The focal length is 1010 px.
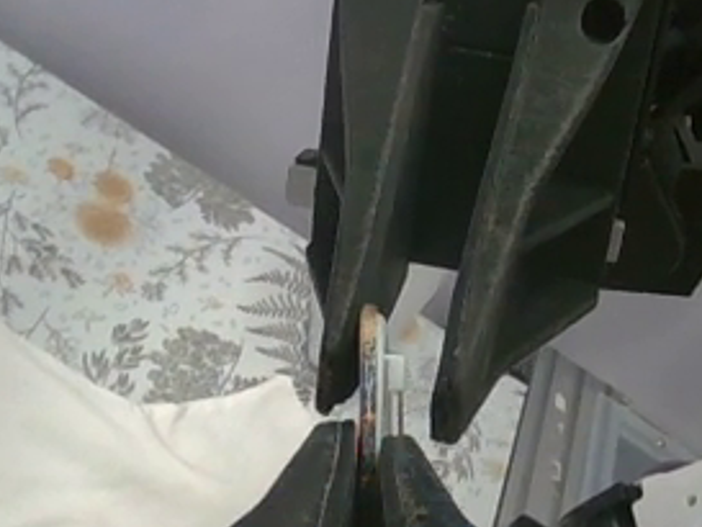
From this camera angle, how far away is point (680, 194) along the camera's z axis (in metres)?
0.318

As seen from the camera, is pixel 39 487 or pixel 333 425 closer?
pixel 333 425

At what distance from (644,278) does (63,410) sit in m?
0.377

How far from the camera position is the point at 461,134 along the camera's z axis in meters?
0.220

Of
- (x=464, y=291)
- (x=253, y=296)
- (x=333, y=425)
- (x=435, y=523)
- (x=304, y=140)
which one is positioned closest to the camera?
(x=435, y=523)

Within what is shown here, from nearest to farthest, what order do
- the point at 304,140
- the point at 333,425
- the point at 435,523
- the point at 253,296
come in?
the point at 435,523 < the point at 333,425 < the point at 253,296 < the point at 304,140

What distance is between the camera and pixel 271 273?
2.517ft

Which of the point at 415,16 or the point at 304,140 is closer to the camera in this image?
the point at 415,16

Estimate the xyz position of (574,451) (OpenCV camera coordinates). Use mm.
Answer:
(180, 151, 799)

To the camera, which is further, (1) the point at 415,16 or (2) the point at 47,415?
(2) the point at 47,415

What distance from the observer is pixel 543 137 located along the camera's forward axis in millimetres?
175

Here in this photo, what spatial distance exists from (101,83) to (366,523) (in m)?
0.751

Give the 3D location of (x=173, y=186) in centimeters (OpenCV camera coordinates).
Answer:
(-13.5, -5.8, 77.9)

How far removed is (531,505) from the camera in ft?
2.404

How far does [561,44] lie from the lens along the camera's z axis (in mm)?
182

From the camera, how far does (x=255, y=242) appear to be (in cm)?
78.0

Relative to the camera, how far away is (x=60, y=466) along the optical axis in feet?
1.849

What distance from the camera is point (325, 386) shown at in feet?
0.538

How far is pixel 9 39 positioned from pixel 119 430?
1.285ft

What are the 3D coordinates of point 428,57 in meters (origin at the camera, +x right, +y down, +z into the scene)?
(0.014, -0.038, 0.190)

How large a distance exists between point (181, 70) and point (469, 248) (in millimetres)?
671

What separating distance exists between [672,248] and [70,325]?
1.390 feet

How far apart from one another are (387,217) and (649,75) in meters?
0.068
